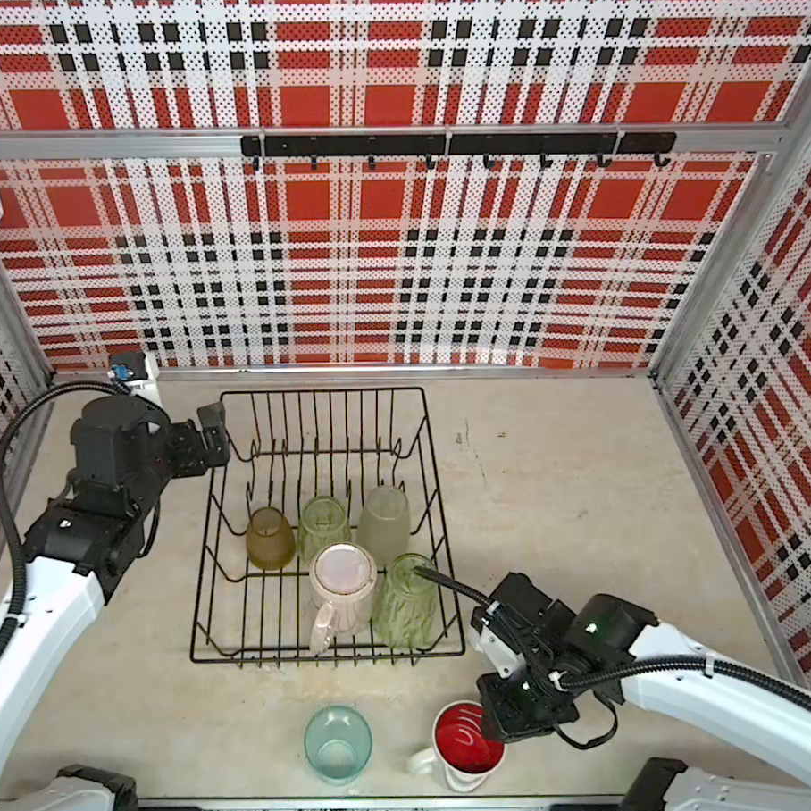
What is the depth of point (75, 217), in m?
1.025
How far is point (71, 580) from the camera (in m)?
0.513
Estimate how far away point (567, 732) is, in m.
0.673
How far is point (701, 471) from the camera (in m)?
1.152
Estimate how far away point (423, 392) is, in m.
1.052
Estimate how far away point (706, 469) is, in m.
1.148
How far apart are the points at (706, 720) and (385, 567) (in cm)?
36.7
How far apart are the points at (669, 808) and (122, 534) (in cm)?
57.7
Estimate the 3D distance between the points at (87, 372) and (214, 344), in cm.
26.3
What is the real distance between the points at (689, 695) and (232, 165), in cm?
86.0
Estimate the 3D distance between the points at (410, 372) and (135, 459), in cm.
83.0
